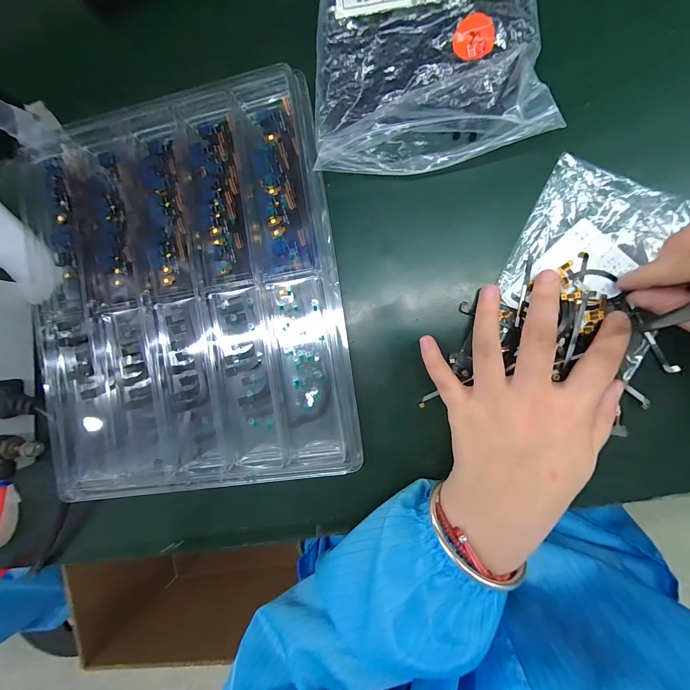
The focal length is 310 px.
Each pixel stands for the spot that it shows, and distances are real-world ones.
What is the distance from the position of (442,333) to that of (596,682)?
20.9 centimetres

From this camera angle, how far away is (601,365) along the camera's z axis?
0.174m

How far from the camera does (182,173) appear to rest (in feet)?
0.743

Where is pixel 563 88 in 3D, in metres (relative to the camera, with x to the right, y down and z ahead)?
(0.138, -0.161, 0.196)

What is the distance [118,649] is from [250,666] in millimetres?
590

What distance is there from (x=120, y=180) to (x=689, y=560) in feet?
4.836

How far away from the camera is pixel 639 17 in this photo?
192mm

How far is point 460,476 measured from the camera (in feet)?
0.610

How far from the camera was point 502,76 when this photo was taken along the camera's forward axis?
18.4cm

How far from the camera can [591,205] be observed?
0.194 meters

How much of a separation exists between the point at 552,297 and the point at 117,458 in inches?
12.81

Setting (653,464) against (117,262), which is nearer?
(653,464)

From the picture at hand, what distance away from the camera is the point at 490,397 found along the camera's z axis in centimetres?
18.5

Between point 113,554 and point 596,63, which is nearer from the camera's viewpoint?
point 596,63

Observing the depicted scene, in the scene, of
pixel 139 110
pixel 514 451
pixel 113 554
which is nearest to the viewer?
pixel 514 451

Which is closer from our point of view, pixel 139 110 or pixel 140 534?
pixel 139 110

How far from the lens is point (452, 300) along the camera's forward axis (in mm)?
211

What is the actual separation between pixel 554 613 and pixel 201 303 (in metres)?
0.327

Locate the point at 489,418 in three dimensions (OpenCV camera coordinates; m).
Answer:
(0.084, 0.043, 0.182)

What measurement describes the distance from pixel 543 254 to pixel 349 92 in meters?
0.165

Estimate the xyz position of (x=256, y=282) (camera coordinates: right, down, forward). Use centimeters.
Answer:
(-5.9, -4.2, 21.0)

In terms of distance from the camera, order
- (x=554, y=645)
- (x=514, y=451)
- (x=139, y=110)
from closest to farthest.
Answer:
(x=514, y=451)
(x=554, y=645)
(x=139, y=110)

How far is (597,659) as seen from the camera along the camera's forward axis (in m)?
0.185
